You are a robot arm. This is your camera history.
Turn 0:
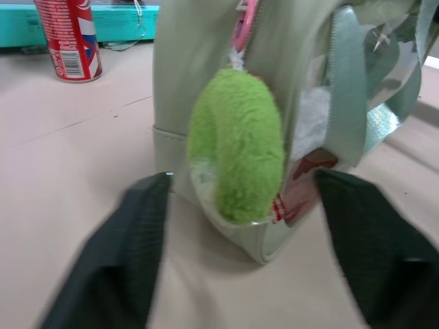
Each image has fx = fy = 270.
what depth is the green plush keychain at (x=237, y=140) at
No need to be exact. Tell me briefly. Roughly 80 millimeters from the viewpoint.
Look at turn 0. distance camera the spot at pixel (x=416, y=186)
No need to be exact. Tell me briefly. 256 millimeters, roughly.
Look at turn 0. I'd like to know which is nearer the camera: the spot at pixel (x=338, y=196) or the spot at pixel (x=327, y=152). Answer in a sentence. The spot at pixel (x=338, y=196) is in front.
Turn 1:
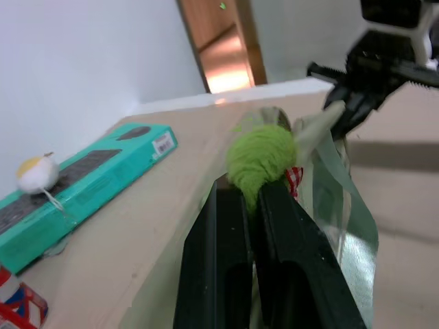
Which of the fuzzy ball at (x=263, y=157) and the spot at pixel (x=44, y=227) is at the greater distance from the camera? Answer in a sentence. The more distant is the spot at pixel (x=44, y=227).
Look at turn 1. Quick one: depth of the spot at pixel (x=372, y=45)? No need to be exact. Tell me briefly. Around 227 millimeters.
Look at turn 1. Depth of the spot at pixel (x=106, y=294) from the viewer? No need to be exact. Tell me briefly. Somewhere near 306 millimeters.
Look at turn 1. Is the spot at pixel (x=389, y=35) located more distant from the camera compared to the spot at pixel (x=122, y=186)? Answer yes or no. no
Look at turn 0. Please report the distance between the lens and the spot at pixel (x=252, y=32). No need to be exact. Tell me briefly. About 111 millimeters from the camera.
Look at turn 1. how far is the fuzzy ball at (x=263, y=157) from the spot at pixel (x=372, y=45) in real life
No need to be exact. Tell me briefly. Around 207 millimeters.
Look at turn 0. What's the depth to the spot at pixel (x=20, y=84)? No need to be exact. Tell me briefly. Roughly 325 millimeters from the viewpoint.
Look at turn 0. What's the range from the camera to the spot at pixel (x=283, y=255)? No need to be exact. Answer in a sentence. That's 181 millimeters.
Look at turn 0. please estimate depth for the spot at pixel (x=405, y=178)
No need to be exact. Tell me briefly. 263 millimeters from the camera.
